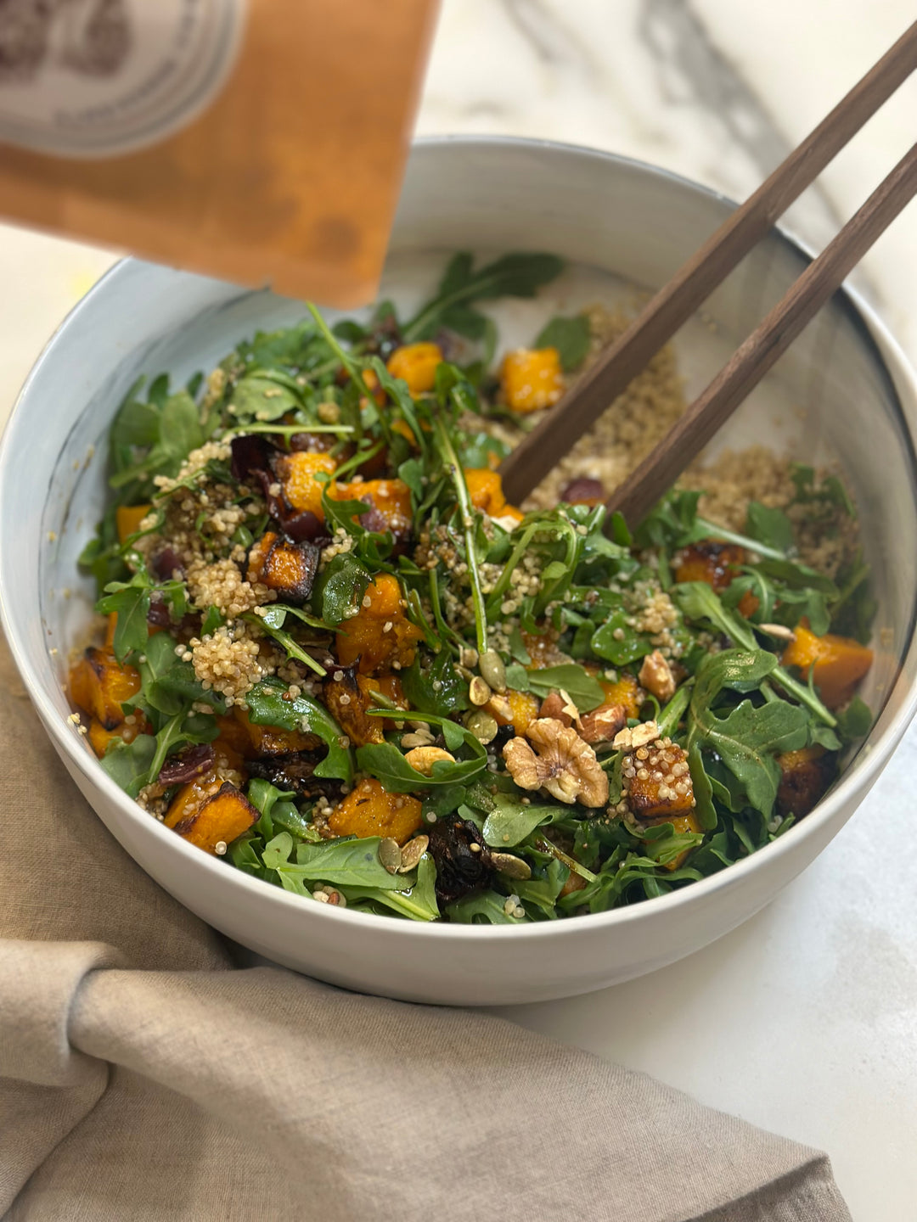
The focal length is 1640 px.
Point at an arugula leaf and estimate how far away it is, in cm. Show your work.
Position in the image: (746, 724)
Edges: (720, 653), (769, 815)
Span in pixels = √((769 − 720)² + (815 − 653)²) = 169 px
True span ≈ 4.3 cm
Distance from the camera = focal length × true span / span in pixels = 1640 × 4.3 / 169 = 41.7 cm
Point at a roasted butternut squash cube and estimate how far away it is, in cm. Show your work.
Position in the image: (378, 630)
Edges: (366, 674), (394, 577)
Span in pixels = √((394 − 366)² + (674 − 577)²) = 101 px
True span ≈ 2.5 cm
Distance from the camera = focal length × true span / span in pixels = 1640 × 2.5 / 101 = 40.6 cm
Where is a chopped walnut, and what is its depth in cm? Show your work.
Position in the image: (556, 764)
Edges: (511, 738), (606, 792)
Span in pixels = √((606 − 511)² + (792 − 738)²) = 109 px
True span ≈ 2.7 cm
Distance from the camera = focal length × true span / span in pixels = 1640 × 2.7 / 109 = 40.6 cm
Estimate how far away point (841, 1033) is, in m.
0.420
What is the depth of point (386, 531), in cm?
42.5
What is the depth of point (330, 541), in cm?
41.8
